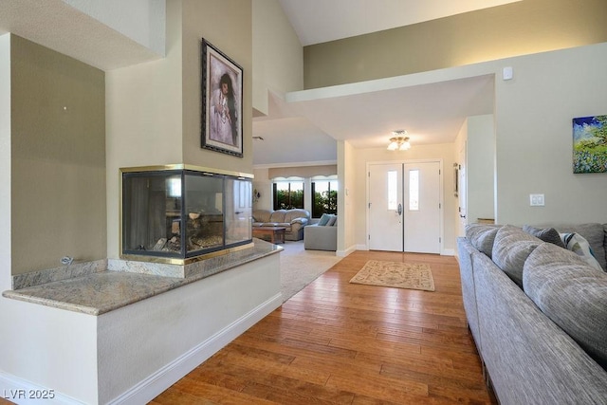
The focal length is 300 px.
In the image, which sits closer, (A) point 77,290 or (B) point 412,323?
(A) point 77,290

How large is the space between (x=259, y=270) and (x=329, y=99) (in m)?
2.13

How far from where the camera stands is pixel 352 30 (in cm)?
409

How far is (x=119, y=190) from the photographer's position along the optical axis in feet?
6.97

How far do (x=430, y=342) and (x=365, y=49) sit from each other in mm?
3693

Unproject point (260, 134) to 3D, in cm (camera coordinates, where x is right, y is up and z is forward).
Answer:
(-105, 166, 721)

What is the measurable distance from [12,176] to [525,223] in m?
3.91

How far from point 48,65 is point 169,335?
180 cm

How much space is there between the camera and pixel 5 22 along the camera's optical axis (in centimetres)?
154

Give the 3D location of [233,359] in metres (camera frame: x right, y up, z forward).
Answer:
(-0.48, -1.09, 2.05)

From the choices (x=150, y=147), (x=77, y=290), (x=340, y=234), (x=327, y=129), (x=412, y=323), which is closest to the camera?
(x=77, y=290)

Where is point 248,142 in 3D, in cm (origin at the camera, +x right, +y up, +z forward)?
(-51, 55, 275)

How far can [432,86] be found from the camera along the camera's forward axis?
309 cm

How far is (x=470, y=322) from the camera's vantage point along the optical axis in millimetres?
2223

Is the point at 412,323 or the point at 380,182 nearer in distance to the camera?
the point at 412,323

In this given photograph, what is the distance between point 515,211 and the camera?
2830 millimetres

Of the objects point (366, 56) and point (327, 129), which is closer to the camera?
point (366, 56)

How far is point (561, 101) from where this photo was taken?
2701 millimetres

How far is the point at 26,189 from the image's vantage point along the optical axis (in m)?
1.69

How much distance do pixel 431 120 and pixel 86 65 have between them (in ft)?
13.2

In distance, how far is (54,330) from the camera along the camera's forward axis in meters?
1.51

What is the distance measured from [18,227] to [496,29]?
4.76m

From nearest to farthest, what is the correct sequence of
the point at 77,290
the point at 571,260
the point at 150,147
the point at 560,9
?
the point at 571,260, the point at 77,290, the point at 150,147, the point at 560,9
